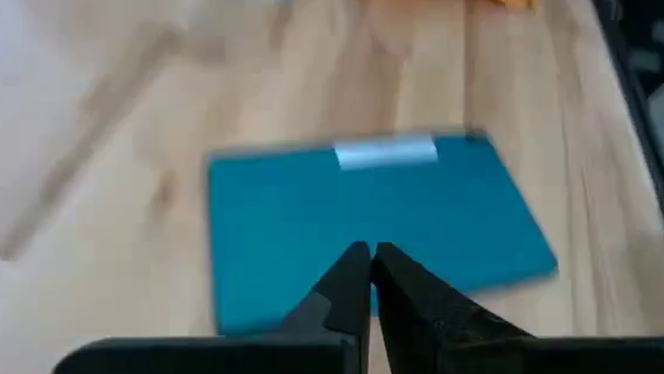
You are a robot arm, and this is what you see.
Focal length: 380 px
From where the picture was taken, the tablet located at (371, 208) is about 22.5 centimetres away.
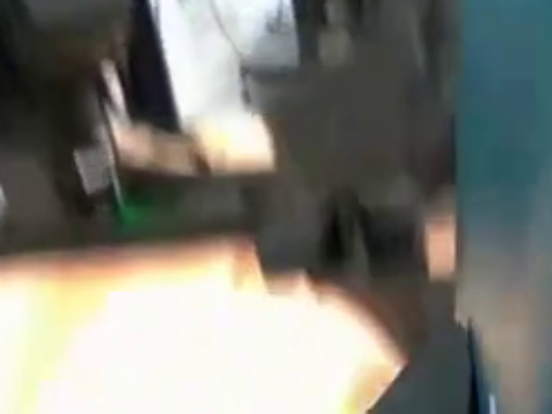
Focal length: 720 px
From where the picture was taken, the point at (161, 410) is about 26.6 centimetres away.
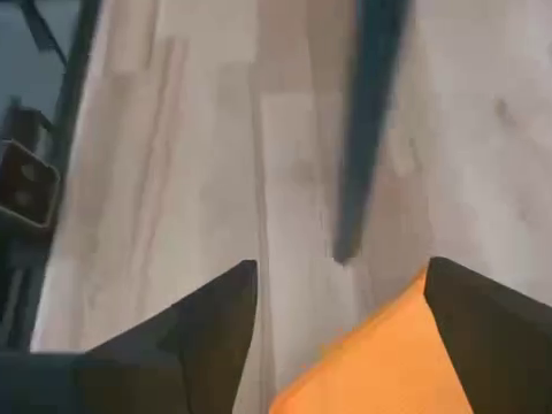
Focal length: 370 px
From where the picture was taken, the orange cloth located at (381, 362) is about 17.9 centimetres away.
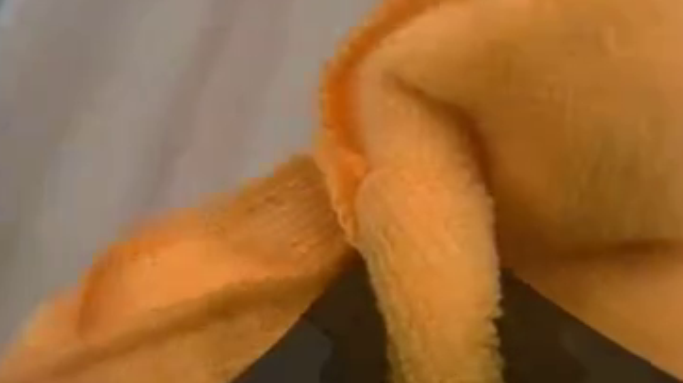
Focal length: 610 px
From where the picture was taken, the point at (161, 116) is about 10.9 centimetres away.
